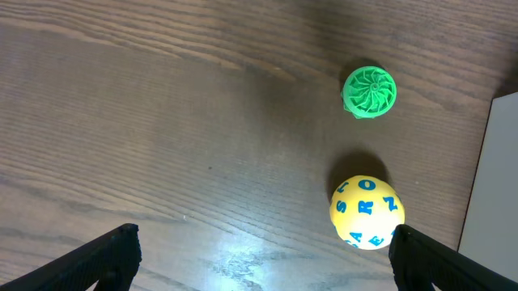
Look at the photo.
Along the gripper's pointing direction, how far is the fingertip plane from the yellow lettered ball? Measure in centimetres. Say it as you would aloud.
Ten centimetres
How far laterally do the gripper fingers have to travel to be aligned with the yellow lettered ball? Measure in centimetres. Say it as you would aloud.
Nine centimetres to the right
